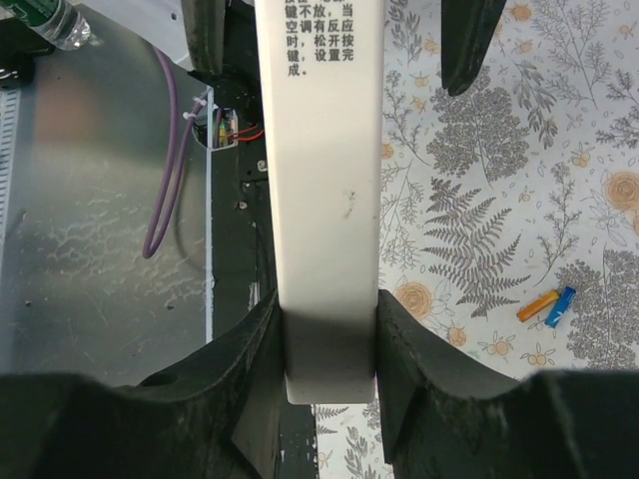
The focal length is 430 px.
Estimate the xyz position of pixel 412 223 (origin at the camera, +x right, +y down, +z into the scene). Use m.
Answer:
(0.102, -0.018, 0.471)

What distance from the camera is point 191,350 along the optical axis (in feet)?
1.688

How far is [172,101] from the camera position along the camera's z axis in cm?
59.5

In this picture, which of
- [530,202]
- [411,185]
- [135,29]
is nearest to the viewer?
[135,29]

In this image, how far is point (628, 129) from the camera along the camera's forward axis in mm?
426

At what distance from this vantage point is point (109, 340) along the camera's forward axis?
1.802ft

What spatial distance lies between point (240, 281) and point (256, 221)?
0.075m

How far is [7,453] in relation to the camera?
0.031 metres

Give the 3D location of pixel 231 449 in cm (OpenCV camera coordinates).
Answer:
(-1.4, 3.4, 7.0)

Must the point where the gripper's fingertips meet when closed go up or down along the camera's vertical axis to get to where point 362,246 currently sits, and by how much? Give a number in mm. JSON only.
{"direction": "up", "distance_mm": 18}

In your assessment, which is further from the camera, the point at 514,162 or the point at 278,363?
the point at 514,162

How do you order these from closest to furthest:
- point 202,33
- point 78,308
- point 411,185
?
point 202,33 < point 411,185 < point 78,308

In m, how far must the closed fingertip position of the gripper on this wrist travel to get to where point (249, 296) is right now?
0.370

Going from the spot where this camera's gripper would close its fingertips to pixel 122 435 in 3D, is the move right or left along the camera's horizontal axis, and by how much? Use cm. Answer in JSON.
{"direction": "left", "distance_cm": 2.3}

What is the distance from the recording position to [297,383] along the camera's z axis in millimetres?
137

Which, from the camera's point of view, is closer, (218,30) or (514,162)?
(218,30)

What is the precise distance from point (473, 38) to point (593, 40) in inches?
17.74

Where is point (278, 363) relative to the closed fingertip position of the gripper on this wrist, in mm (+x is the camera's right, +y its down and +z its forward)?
(-15, 15, -28)

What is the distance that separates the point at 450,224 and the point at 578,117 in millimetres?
173

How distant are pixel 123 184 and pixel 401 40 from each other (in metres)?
0.412

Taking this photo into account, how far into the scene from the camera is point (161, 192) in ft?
1.863

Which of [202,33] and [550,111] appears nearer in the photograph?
[202,33]

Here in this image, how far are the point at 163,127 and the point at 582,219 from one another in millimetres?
528

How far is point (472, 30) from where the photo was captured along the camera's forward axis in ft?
0.383

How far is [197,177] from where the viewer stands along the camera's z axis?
1.856ft

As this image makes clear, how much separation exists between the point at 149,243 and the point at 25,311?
0.214 meters

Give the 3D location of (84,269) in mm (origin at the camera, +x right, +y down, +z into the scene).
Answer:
(-316, 41, 587)
